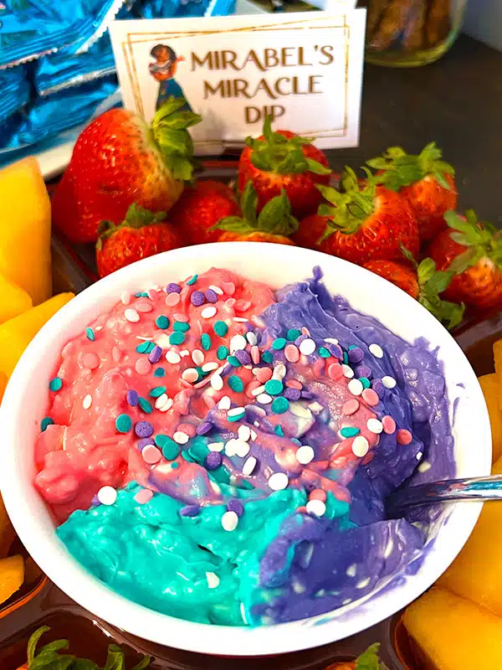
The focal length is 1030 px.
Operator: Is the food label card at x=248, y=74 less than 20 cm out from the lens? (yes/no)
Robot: No
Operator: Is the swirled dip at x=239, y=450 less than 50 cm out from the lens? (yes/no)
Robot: Yes
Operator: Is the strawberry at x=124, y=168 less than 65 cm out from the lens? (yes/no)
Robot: Yes
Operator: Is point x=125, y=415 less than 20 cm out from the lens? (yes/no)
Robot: No
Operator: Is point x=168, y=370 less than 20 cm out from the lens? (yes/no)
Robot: No
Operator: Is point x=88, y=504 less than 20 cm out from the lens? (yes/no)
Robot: No
